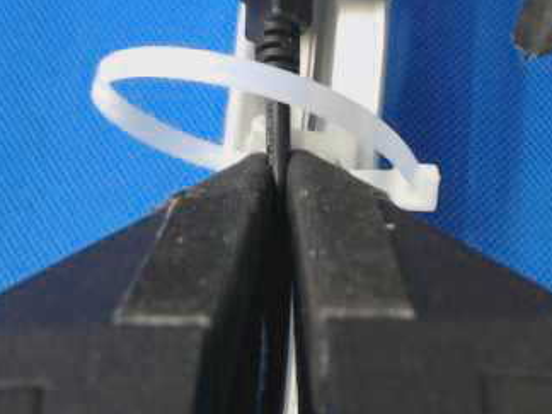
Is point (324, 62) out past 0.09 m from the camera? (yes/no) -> yes
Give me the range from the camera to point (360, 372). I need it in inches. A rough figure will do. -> roughly 3 in
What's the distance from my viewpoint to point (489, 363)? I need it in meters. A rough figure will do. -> roughly 0.08 m
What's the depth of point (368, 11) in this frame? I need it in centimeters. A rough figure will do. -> roughly 22 cm
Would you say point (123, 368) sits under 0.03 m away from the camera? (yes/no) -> no
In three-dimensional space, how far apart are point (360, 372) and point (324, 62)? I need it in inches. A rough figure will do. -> roughly 5 in
